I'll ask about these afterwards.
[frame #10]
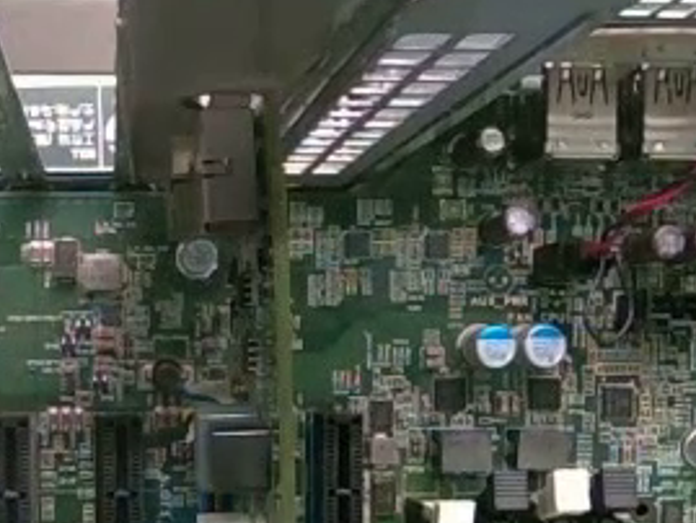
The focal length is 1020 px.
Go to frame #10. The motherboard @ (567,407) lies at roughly 20.9 centimeters from the camera.
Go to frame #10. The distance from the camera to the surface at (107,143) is 16.4 centimeters.
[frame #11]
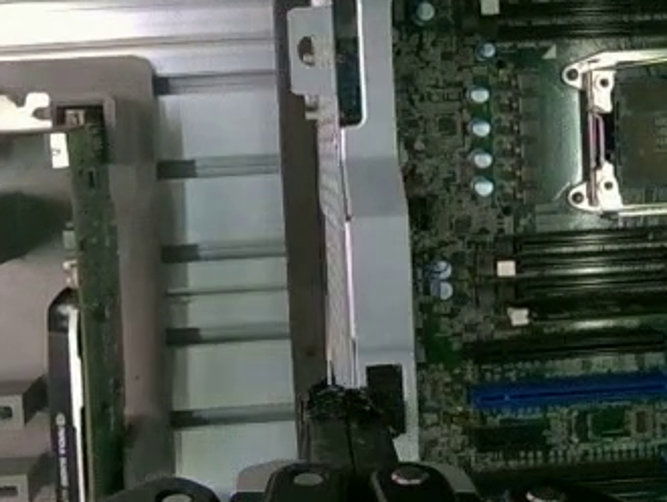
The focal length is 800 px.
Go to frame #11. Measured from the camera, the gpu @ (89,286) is 30.6 centimeters away.
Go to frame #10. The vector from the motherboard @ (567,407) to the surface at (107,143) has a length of 10.4 centimeters.
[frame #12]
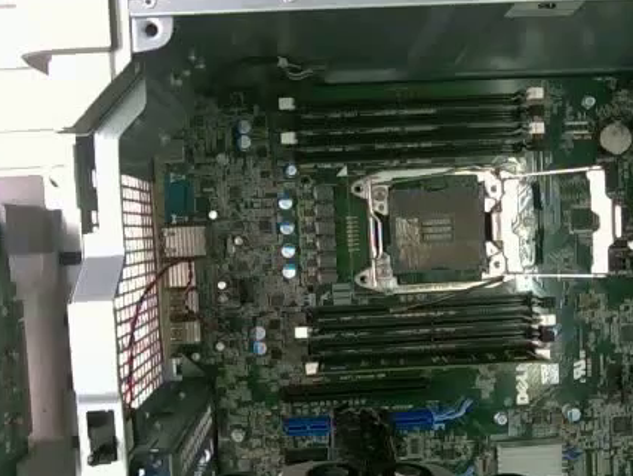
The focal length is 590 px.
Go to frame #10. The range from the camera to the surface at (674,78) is 20.1 centimeters.
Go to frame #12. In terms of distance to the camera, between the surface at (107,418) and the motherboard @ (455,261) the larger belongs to the motherboard @ (455,261).
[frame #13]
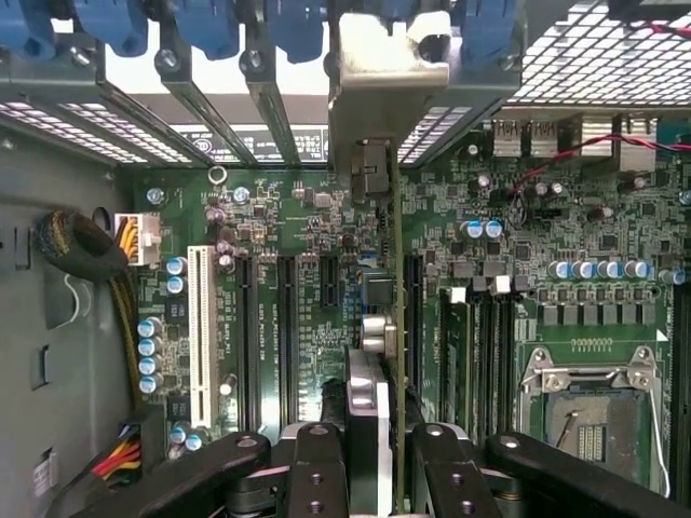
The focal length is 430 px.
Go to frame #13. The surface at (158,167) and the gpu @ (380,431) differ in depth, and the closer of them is the gpu @ (380,431).
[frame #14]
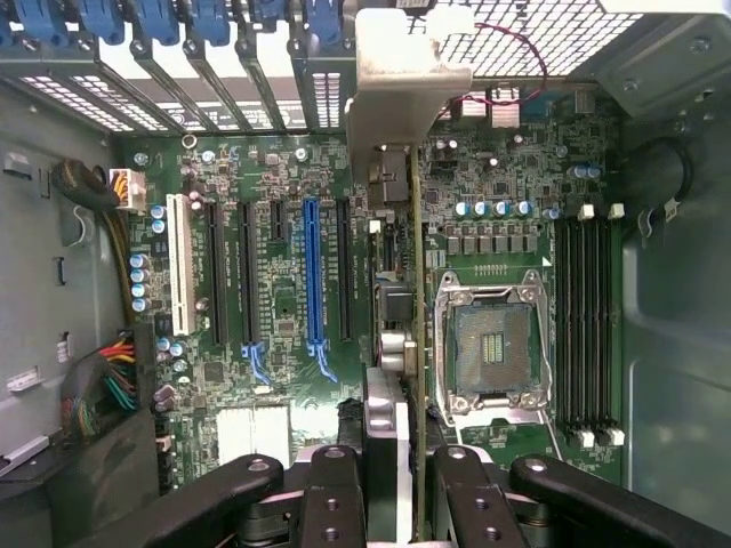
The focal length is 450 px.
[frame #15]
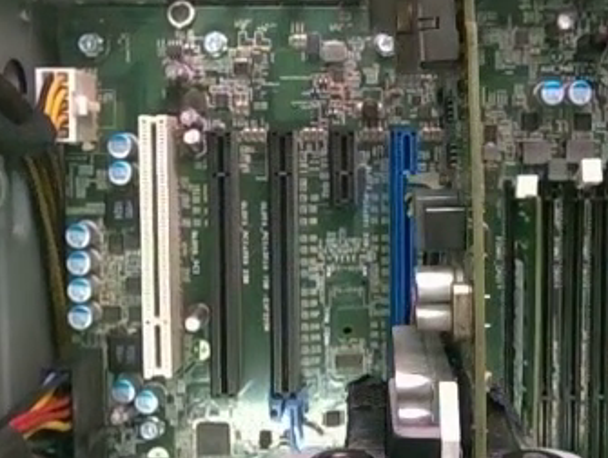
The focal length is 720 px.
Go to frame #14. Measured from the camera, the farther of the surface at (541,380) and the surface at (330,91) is the surface at (541,380).
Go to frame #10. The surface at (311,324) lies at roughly 19.9 centimeters from the camera.
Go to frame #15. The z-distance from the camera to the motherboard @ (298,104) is 24.4 centimeters.
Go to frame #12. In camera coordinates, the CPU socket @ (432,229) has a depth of 35.5 centimeters.
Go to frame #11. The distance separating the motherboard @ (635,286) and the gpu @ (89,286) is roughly 24.1 centimeters.
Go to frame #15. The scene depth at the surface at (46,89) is 22.3 centimeters.
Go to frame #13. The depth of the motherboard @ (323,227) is 21.1 centimeters.
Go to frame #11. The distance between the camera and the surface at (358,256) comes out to 21.2 centimeters.
